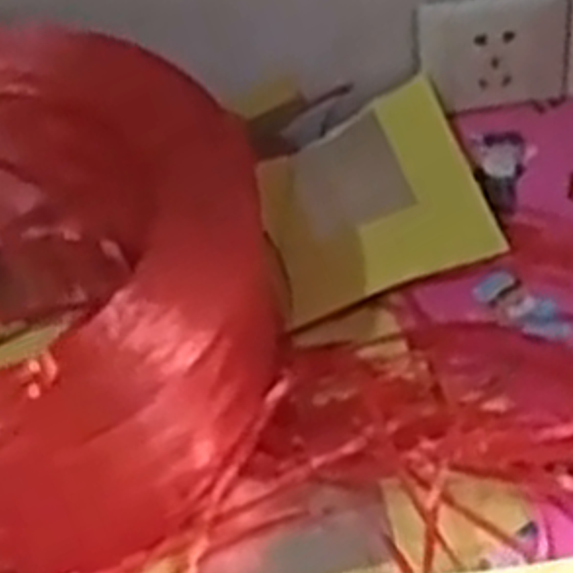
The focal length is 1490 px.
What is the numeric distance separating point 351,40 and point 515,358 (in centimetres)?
22.3

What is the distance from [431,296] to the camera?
82.5 centimetres

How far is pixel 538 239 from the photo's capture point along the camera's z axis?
0.815 m

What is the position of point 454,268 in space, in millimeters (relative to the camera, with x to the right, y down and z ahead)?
(93, -10, 823)

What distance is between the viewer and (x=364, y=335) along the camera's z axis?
80.6 centimetres

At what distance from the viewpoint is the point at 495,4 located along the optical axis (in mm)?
856

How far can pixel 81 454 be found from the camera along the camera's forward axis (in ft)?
2.319

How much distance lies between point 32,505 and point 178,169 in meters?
0.180

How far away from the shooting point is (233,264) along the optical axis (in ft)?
2.492

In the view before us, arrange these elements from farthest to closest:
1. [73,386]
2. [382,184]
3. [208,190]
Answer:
1. [382,184]
2. [208,190]
3. [73,386]

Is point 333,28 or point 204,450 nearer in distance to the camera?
point 204,450

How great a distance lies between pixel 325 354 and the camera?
0.804m

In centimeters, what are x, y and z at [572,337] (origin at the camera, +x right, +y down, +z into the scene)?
(15.6, 2.8, 80.4)

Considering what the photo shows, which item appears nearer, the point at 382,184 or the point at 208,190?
the point at 208,190

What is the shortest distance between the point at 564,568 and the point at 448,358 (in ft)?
1.089

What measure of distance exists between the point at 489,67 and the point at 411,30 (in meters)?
0.051

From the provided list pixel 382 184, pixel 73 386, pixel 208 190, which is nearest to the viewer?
pixel 73 386

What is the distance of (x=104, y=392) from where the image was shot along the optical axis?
689mm

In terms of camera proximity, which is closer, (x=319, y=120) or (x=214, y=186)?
(x=214, y=186)

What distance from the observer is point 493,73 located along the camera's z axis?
88.4cm

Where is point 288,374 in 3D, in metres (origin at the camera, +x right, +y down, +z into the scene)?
(0.001, 0.048, 0.802)

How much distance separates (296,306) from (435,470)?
155 mm

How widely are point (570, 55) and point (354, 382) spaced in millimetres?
256
